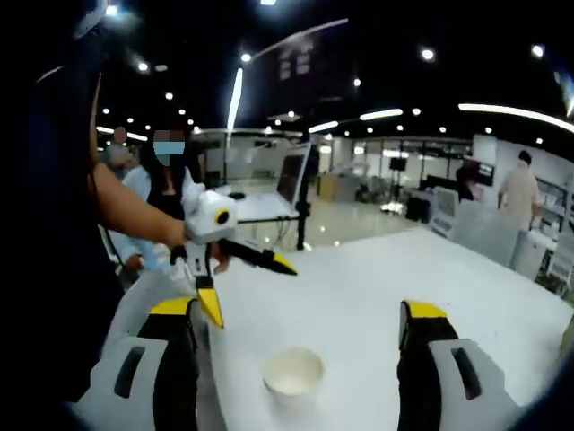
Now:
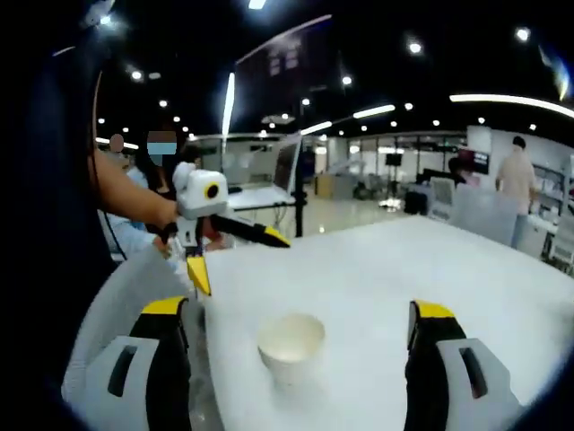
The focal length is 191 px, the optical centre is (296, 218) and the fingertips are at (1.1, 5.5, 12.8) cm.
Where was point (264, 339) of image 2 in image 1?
[268, 371]
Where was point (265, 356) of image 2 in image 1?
[270, 387]
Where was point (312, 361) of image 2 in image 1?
[310, 391]
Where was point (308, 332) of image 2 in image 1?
[308, 370]
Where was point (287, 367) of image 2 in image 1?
[289, 398]
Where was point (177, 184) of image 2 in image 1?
[186, 207]
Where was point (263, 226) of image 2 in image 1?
[272, 253]
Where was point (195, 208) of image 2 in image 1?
[205, 234]
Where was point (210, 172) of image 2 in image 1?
[220, 196]
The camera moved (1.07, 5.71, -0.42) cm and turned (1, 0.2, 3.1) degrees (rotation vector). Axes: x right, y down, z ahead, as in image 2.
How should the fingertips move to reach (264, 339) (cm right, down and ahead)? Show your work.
Same point in image 1: (268, 371)
Lens distortion: too large to triangulate
Estimated depth: about 16.0 cm
Right of the camera: about -3.3 cm
Down from the camera: about 12.2 cm
Offset = (right, down, depth) - fingertips = (-3.3, 12.2, 16.0) - (1.1, 5.5, 12.8) = (-4.4, 6.7, 3.2) cm
Would the fingertips close on that exact spot? no
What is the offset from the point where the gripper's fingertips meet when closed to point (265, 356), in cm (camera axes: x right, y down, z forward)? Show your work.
Same point in image 1: (270, 387)
Lens distortion: too large to triangulate
Estimated depth: about 14.2 cm
Right of the camera: about -2.9 cm
Down from the camera: about 13.0 cm
Offset = (right, down, depth) - fingertips = (-2.9, 13.0, 14.2) - (1.1, 5.5, 12.8) = (-4.0, 7.5, 1.4) cm
Would the fingertips close on that exact spot? no
